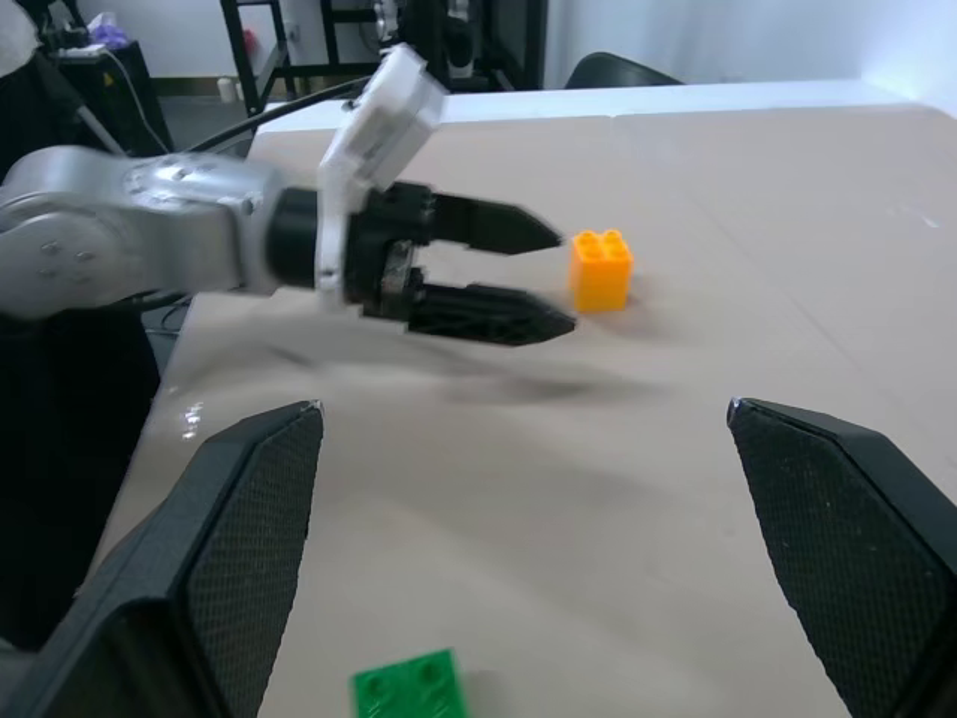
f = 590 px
What would you say the width of the orange cube at (603, 269) is?
(1) 3.6 centimeters
(2) 1.8 centimeters
1
quick check: the orange cube at (603, 269) or the green cube at (408, 691) closer to cam?
(1) the orange cube
(2) the green cube
2
